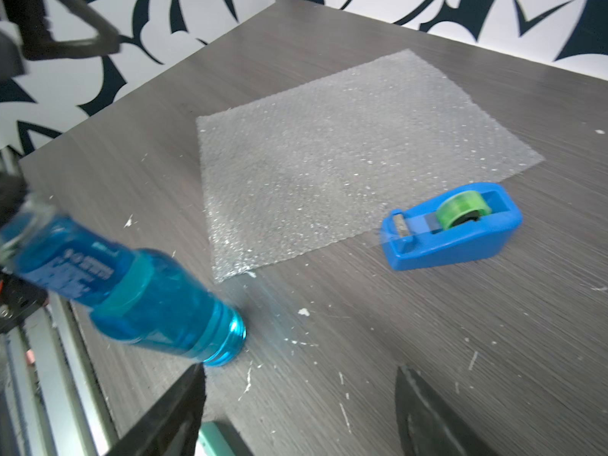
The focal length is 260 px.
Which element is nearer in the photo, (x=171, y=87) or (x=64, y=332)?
(x=64, y=332)

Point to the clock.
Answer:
(215, 436)

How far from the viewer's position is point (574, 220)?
26.3 cm

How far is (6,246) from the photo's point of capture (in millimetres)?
98

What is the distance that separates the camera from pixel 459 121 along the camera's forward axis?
0.361 meters

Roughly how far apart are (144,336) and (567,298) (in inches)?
13.42

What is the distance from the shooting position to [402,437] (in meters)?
0.088

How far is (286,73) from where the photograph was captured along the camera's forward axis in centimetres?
50.3

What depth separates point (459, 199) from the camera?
0.236m

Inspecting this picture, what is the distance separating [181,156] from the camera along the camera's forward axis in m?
0.426

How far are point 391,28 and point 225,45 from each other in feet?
1.260

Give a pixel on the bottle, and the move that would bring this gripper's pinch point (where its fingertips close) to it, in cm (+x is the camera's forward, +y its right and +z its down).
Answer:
(129, 296), offset (4.2, -9.5, -1.7)

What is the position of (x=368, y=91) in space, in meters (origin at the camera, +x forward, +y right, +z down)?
(0.429, 0.108, -0.213)

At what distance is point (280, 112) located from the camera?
44.0 centimetres

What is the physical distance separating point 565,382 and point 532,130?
11.12 inches

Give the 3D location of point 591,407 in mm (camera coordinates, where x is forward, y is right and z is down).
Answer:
(191, 216, 126)

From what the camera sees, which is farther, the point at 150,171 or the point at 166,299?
the point at 150,171

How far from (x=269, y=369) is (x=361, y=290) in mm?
115

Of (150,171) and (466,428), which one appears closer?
(466,428)
